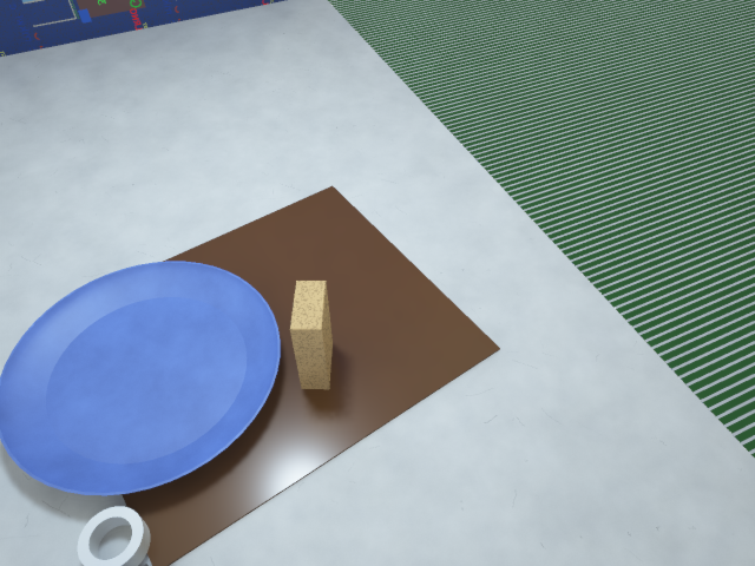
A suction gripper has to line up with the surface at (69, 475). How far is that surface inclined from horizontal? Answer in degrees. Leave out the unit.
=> 29
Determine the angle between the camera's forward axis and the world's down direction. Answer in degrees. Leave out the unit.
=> 41
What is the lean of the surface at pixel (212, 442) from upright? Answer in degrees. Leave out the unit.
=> 63
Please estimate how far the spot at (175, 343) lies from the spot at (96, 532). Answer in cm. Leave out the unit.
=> 18.6
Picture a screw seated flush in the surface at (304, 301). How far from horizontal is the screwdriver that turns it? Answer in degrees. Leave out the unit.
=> 90
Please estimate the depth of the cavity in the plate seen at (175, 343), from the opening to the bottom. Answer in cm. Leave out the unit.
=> 1.9
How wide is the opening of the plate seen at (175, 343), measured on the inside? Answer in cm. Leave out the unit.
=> 25.2
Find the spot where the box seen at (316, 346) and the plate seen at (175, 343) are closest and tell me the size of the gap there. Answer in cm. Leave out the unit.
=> 2.0
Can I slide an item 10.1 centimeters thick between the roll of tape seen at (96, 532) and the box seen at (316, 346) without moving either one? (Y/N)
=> Y
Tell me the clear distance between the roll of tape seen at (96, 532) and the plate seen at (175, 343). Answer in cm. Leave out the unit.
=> 0.9
